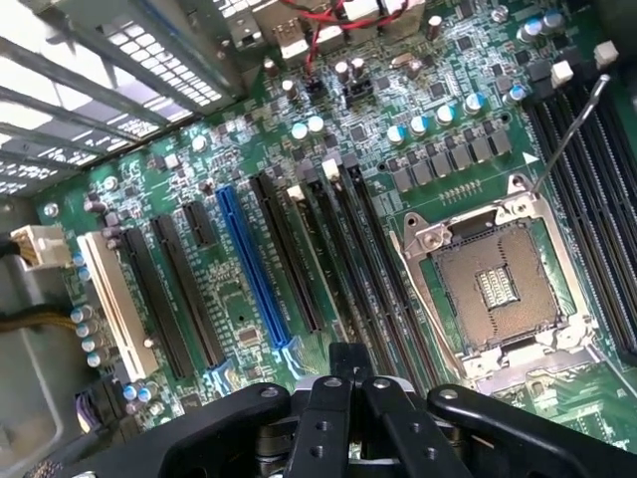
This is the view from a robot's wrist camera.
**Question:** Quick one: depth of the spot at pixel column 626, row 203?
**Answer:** 18.9 cm

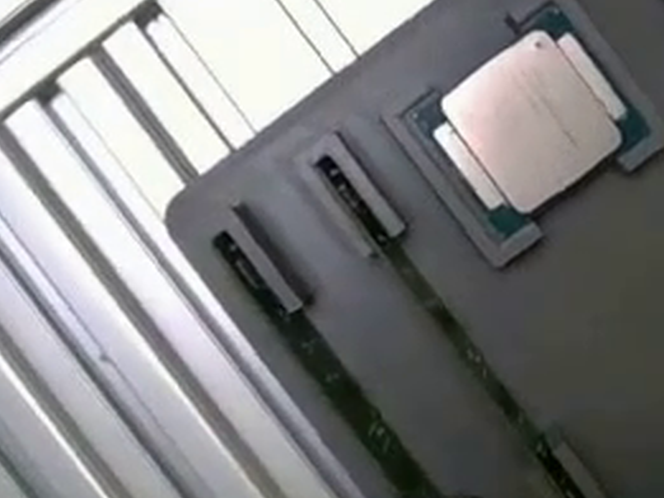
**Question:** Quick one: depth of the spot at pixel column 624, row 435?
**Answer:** 30.0 cm

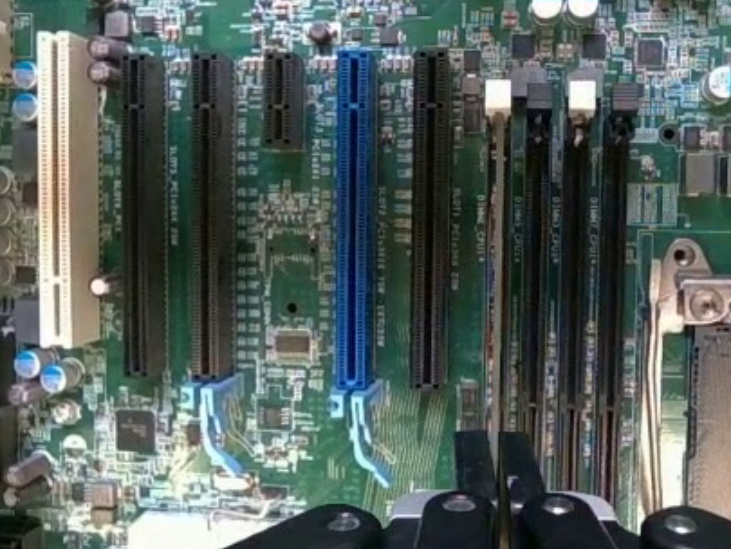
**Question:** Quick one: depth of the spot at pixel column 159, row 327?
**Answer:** 21.0 cm

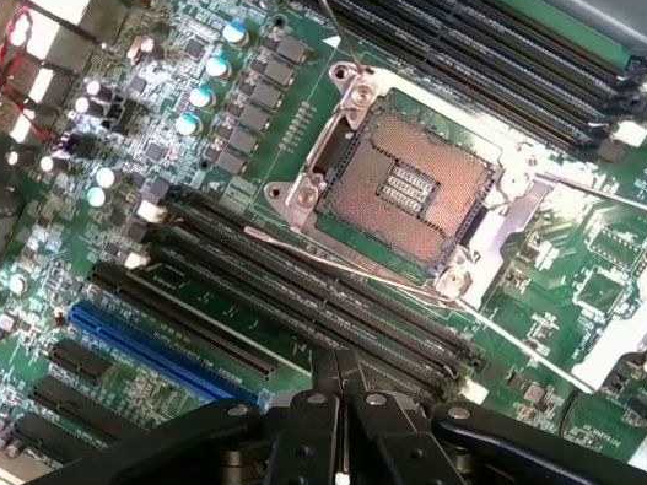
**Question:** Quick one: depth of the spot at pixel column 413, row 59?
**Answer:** 19.1 cm

